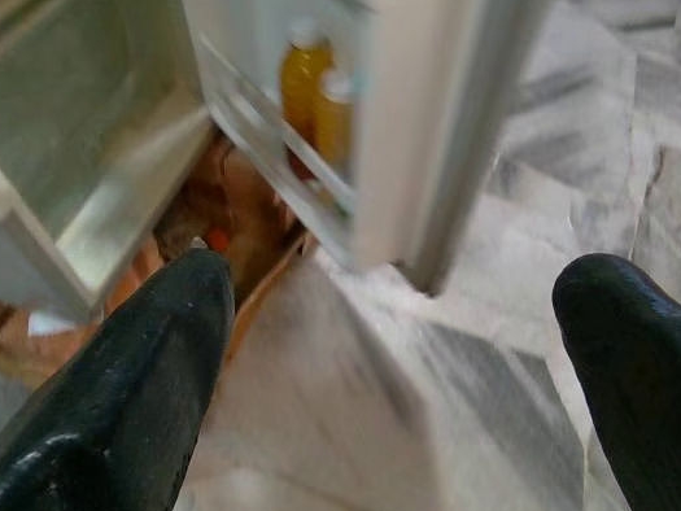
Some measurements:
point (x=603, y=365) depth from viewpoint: 8.5cm.
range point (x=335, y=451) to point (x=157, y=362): 75.7cm.
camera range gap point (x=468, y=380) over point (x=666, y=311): 76.9cm.
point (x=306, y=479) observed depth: 75.0cm.
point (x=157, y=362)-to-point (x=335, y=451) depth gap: 70.6cm.
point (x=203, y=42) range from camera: 64.0cm.
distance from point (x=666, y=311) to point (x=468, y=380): 80.9cm.
